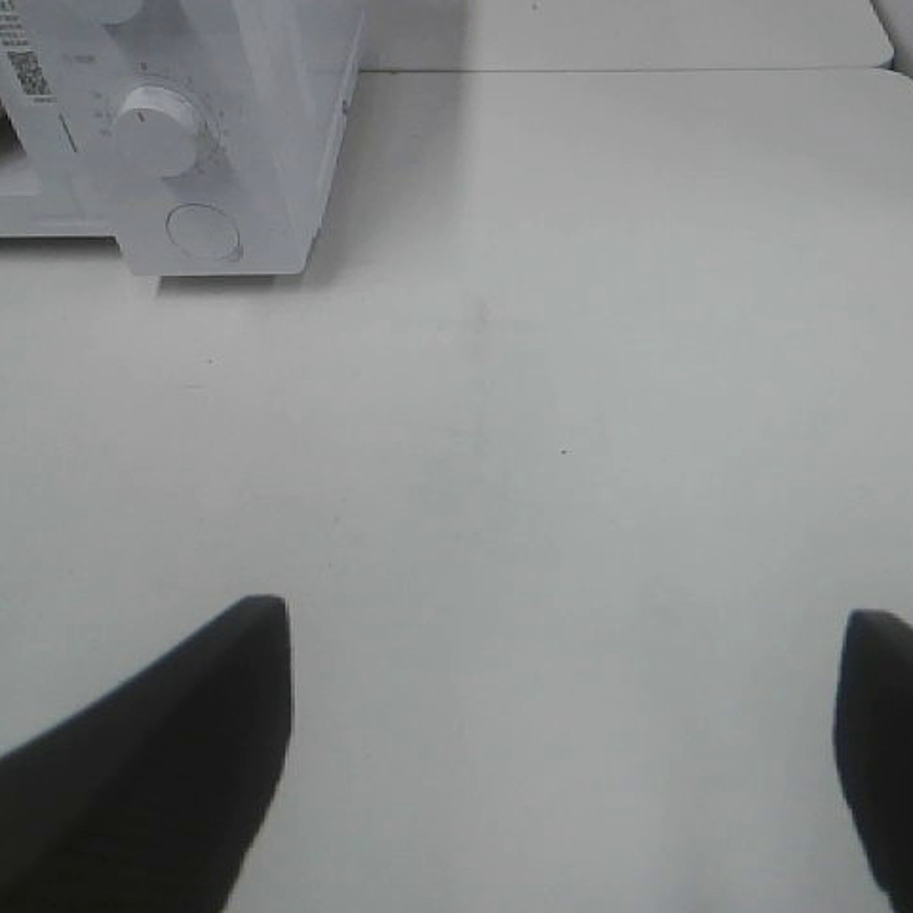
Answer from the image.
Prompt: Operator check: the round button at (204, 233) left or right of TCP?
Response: left

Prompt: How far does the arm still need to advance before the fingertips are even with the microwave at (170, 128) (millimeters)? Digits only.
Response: 342

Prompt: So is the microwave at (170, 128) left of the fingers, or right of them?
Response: left

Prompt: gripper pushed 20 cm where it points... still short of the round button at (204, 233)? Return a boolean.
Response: true

